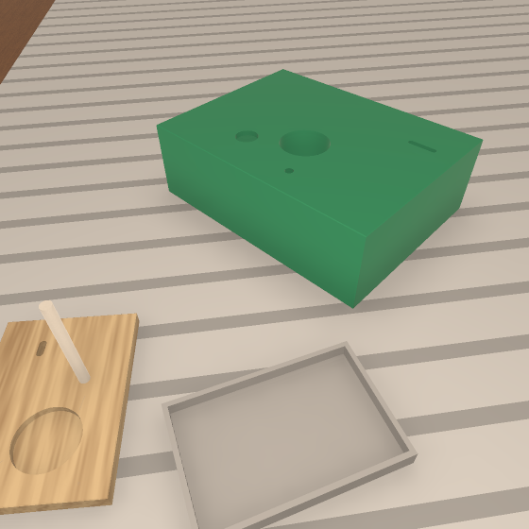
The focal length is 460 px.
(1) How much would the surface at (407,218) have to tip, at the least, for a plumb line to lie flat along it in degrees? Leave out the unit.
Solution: 0
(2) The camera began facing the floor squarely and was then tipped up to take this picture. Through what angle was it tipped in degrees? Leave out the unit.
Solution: 46
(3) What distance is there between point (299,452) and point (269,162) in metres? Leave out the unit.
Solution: 0.19
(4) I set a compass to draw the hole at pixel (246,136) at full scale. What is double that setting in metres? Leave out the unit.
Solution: 0.02
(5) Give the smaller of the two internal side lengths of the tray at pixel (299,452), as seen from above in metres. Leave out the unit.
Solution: 0.07
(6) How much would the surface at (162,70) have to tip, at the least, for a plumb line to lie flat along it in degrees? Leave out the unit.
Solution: 90
